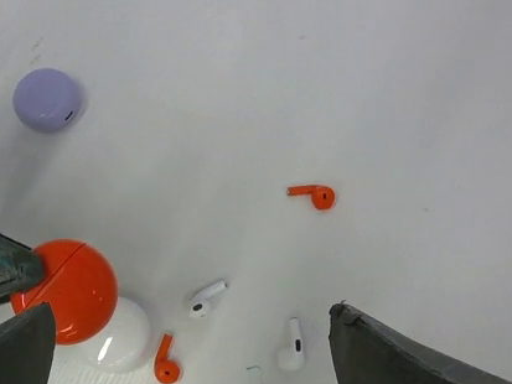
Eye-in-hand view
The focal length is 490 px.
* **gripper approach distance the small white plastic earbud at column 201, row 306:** 3.6 in
